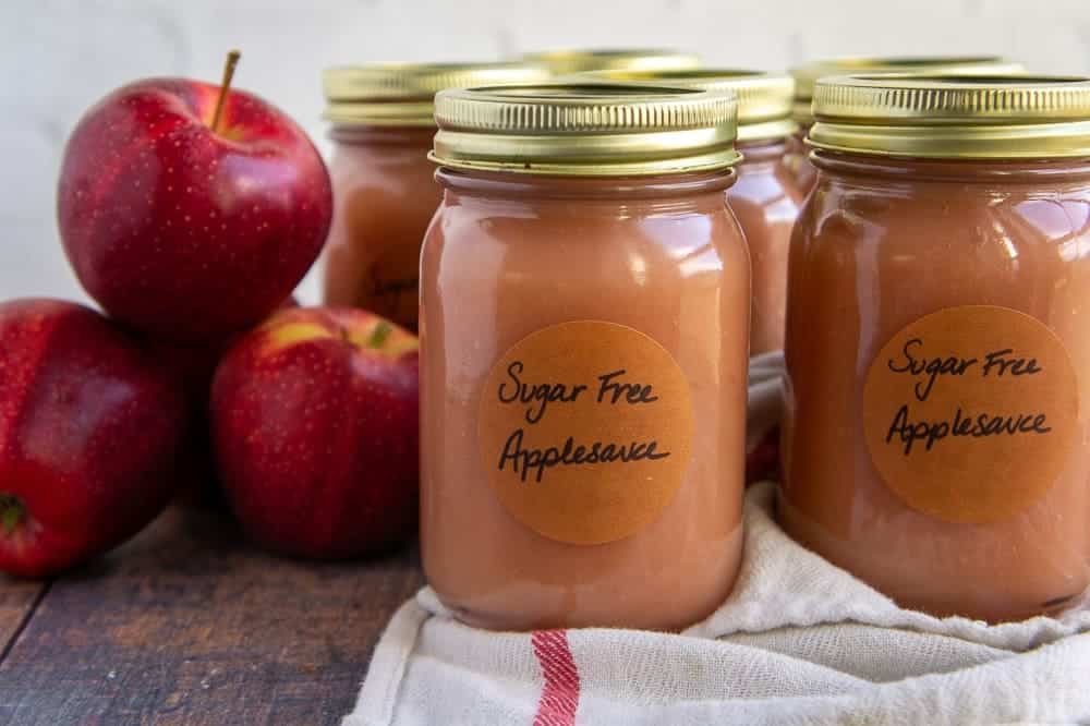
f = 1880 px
Query: Let me know whether the red apple near (190, 207) exceeds 17 centimetres in width. (yes/no)
Result: No.
Query: Measure the gold metal lid near (586, 129) for me, longest side. Tell me briefly.
Result: The length of the gold metal lid near (586, 129) is about 6.6 centimetres.
Query: From this vantage point, how far off is the red apple near (190, 207)? Tell me briefly.
Result: Along the camera's viewing axis, the red apple near (190, 207) is 50.6 centimetres out.
Query: How wide must the gripper open to fit around the glass mason jar near (582, 359)? Tell me briefly.
Result: The width of the glass mason jar near (582, 359) is 7.5 centimetres.
Query: More than 4 centimetres wide: is that true of the brown label sticker near (585, 430)? (yes/no)
Result: Yes.
Query: I'd like to know the width of the apple stem near (225, 87). Tell me briefly.
Result: The apple stem near (225, 87) is approximately 0.3 centimetres in width.
Query: Roughly how long would you say the glass mason jar near (582, 359) is? Tell me briefly.
Result: Lengthwise, the glass mason jar near (582, 359) comes in at around 12.5 centimetres.
Query: How long is the apple stem near (225, 87) in actual size? Tell me briefly.
Result: The longest measurement of the apple stem near (225, 87) is around 2.4 centimetres.
